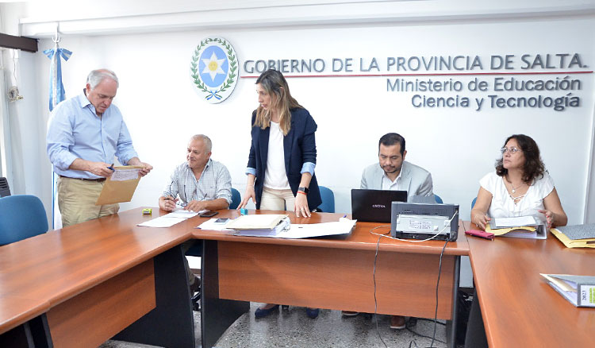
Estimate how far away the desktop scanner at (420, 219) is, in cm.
217.6
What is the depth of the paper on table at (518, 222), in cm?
227.5
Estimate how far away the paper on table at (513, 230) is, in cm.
227.1
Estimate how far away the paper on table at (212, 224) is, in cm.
248.6
